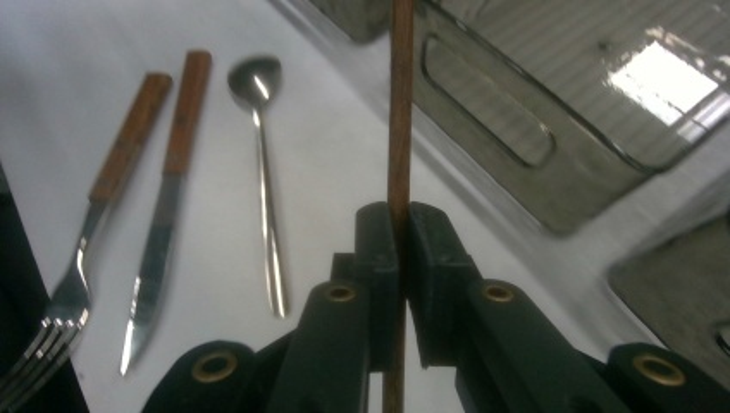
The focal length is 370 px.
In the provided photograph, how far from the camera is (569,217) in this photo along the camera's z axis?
18.3 centimetres

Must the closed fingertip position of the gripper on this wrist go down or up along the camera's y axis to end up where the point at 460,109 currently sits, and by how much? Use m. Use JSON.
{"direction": "up", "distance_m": 0.061}

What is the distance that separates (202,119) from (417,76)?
0.462 feet

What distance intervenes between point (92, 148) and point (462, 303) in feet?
0.863

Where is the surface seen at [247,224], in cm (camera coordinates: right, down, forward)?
(-6.6, 1.0, 21.3)

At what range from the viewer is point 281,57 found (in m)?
0.262

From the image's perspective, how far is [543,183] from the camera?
17.9 cm

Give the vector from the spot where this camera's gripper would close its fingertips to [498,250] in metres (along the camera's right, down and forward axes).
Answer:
(0.063, 0.015, 0.088)

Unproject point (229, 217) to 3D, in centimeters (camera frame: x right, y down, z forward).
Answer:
(-7.7, 0.6, 21.5)

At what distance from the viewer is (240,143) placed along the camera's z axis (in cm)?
23.5

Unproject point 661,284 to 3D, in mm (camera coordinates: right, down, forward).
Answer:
(126, 33, 156)

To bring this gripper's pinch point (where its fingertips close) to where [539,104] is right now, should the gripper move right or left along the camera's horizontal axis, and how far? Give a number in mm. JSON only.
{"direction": "right", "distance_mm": 63}

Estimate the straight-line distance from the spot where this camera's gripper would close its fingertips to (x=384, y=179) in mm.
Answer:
111

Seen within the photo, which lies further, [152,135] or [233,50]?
[233,50]

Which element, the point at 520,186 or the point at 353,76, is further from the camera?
the point at 353,76

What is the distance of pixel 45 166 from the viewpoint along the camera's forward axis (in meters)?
0.235

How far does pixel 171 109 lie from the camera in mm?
248

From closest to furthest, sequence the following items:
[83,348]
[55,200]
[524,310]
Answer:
[524,310] → [83,348] → [55,200]

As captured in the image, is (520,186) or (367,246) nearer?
(367,246)

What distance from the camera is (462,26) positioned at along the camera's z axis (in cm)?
16.2

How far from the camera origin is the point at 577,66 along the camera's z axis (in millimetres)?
245

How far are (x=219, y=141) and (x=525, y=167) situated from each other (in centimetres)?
18.1

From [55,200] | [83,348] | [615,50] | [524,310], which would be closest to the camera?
[524,310]

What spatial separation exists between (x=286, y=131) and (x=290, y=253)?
0.081 meters

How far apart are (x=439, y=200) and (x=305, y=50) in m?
0.145

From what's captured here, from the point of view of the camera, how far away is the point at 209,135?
23.9 cm

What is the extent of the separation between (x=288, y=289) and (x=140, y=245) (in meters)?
0.091
